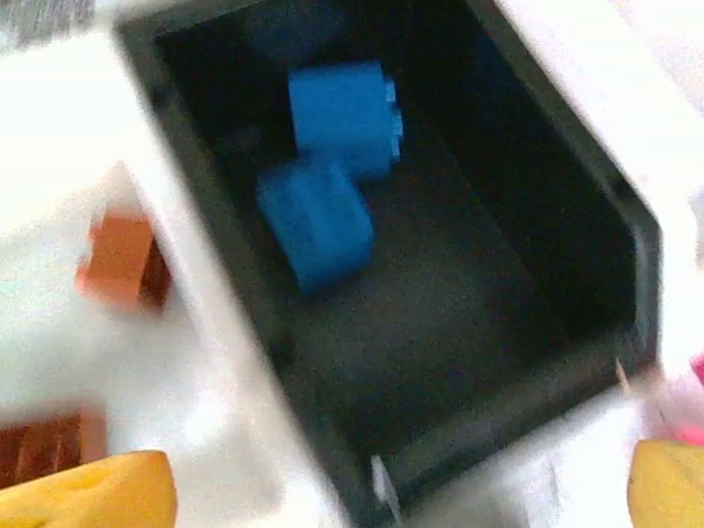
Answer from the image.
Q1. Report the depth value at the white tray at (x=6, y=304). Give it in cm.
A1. 24.1

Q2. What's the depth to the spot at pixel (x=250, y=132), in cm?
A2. 25.7

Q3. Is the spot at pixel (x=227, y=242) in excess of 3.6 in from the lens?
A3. yes

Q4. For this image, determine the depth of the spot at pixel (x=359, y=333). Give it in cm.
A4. 23.5

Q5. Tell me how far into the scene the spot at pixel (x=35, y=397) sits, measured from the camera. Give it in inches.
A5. 9.0

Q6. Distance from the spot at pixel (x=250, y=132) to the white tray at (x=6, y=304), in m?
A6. 0.119

